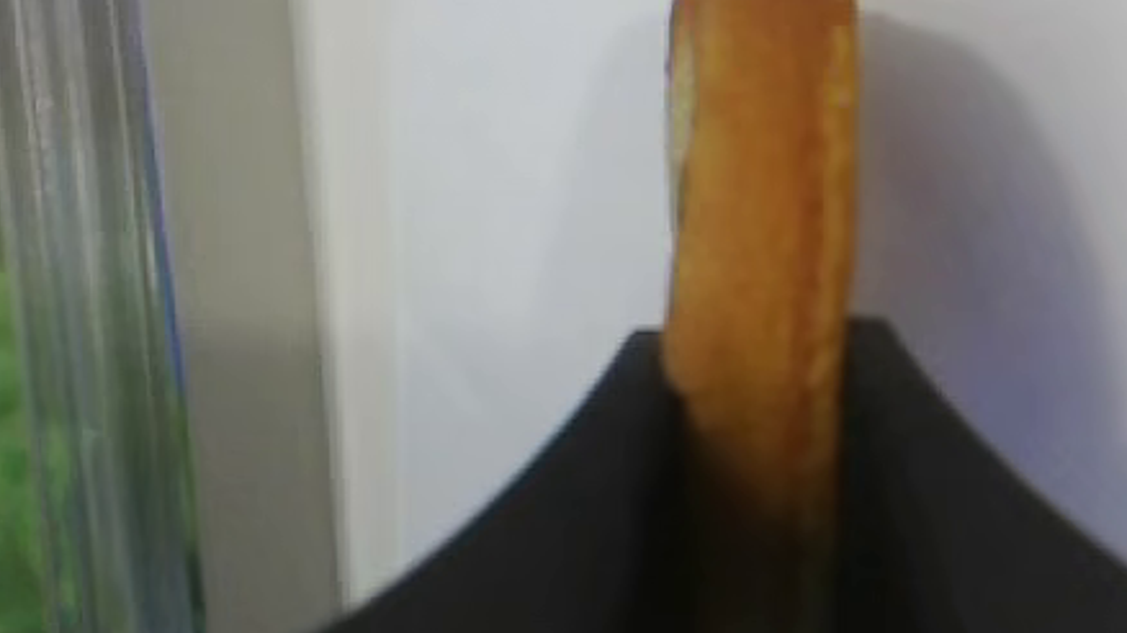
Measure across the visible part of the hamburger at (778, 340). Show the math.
Real size ≈ 1.5 cm
Opposite edges: (662, 336), (842, 343)
Size in the image = √((842 − 662)² + (343 − 336)²) = 180 px
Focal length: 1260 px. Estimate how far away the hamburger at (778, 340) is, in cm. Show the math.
Depth = focal length × real size / size in the image = 1260 × 1.5 / 180 = 10.5 cm
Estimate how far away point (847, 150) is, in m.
0.106
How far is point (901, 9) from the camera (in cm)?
18.0
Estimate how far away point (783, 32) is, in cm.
10.6
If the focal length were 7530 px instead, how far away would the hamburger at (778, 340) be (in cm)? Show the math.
Depth = focal length × real size / size in the image = 7530 × 1.5 / 180 = 62.8 cm
